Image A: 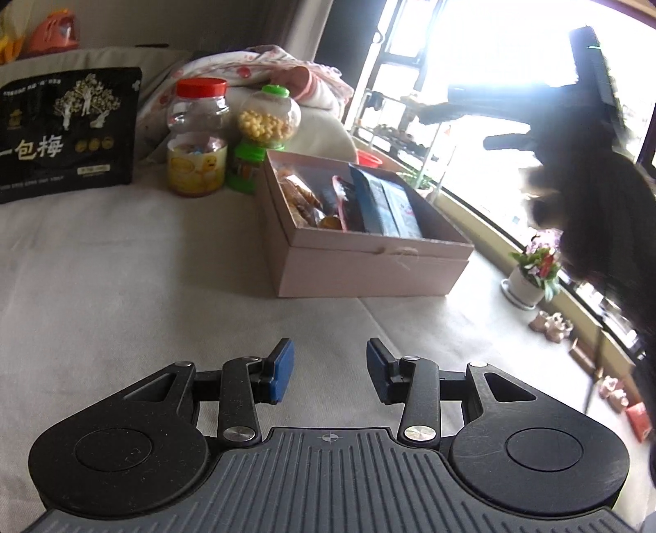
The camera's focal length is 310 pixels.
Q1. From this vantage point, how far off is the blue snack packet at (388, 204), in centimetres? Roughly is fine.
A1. 33 centimetres

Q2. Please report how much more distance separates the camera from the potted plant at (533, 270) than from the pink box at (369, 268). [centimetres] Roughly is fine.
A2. 120 centimetres

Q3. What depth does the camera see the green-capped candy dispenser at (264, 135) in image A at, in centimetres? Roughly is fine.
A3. 36 centimetres

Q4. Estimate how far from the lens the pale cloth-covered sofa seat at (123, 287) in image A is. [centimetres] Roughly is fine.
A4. 21 centimetres

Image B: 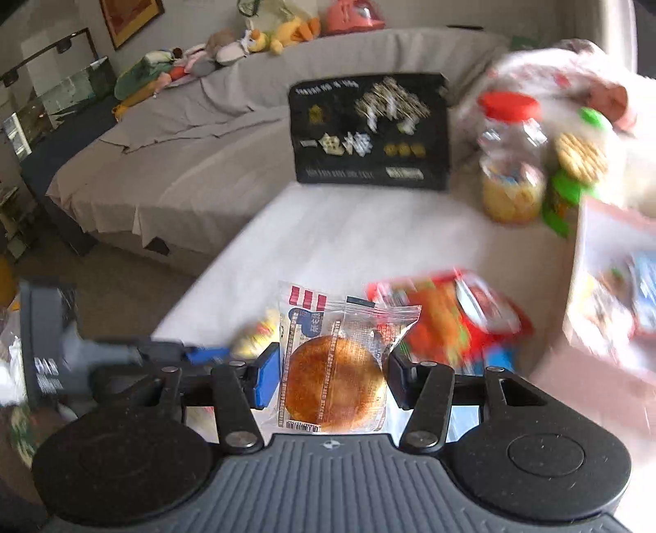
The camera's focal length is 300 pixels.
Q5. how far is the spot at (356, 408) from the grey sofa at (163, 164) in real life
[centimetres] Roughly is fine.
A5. 128 centimetres

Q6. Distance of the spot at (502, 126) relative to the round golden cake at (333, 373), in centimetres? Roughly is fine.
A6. 31 centimetres

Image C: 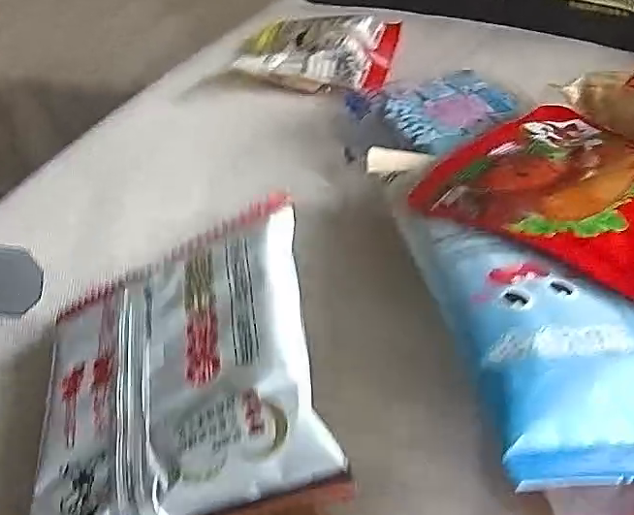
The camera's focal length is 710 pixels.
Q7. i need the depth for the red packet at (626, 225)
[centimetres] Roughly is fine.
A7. 19 centimetres

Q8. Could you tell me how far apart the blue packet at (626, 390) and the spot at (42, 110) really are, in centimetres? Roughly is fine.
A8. 66 centimetres

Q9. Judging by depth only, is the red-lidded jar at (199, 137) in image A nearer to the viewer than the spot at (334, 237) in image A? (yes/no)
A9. no

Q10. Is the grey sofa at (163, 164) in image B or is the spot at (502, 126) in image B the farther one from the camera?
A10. the grey sofa at (163, 164) in image B

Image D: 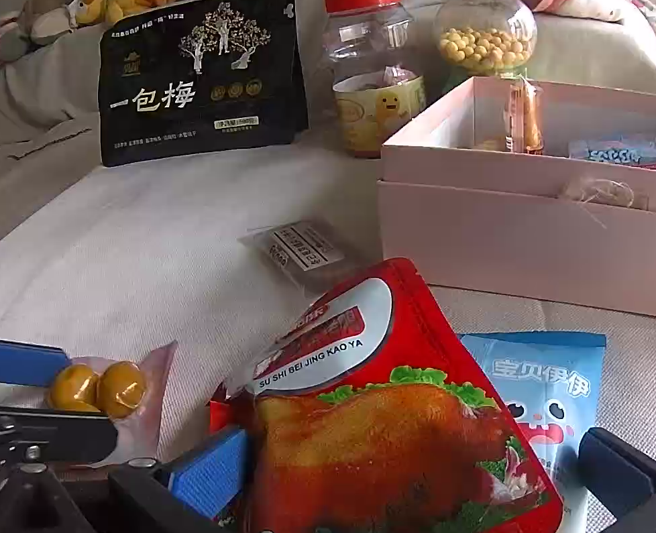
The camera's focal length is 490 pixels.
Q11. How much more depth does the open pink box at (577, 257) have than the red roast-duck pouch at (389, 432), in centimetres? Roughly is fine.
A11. 9 centimetres

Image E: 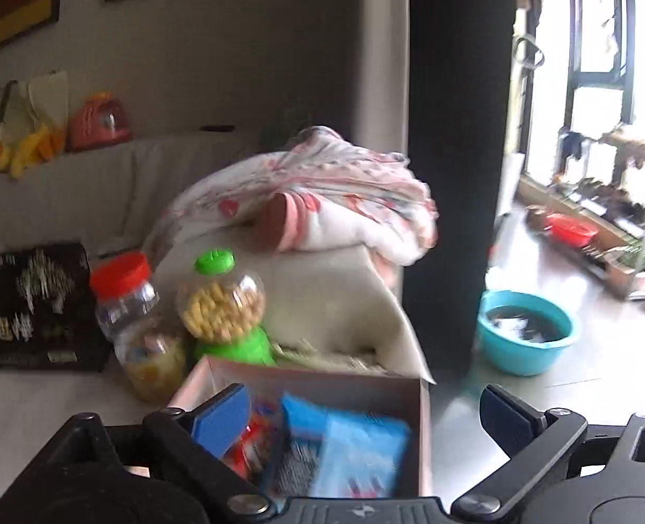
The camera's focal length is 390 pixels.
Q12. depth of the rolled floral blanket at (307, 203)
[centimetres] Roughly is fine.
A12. 40 centimetres

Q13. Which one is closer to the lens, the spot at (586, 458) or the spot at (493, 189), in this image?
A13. the spot at (586, 458)

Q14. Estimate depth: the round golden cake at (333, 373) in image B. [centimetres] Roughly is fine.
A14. 12 centimetres

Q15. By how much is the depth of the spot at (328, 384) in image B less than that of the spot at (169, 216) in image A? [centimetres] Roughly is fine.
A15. 19 centimetres

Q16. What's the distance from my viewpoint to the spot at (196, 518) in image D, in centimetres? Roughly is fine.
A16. 7 centimetres

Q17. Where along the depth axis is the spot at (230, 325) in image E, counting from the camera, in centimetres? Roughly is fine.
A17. 35 centimetres

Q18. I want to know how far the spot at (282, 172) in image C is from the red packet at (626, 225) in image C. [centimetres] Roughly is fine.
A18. 15 centimetres

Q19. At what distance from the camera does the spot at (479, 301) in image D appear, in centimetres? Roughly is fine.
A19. 22 centimetres

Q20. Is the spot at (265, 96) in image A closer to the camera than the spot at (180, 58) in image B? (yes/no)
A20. yes

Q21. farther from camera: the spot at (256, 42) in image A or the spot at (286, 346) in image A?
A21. the spot at (256, 42) in image A

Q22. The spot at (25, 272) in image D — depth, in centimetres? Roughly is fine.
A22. 34 centimetres

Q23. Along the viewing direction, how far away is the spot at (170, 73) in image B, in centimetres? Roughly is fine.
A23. 123 centimetres

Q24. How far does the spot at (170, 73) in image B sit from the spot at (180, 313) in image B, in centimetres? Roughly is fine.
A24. 159 centimetres

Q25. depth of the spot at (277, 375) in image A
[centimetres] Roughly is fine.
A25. 10 centimetres

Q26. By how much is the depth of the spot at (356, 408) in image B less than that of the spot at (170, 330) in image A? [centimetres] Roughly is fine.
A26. 9 centimetres

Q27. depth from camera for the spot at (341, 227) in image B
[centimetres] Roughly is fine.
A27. 38 centimetres

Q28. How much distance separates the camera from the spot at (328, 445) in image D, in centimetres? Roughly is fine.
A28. 11 centimetres

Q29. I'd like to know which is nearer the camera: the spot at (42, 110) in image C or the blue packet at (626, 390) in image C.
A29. the blue packet at (626, 390) in image C

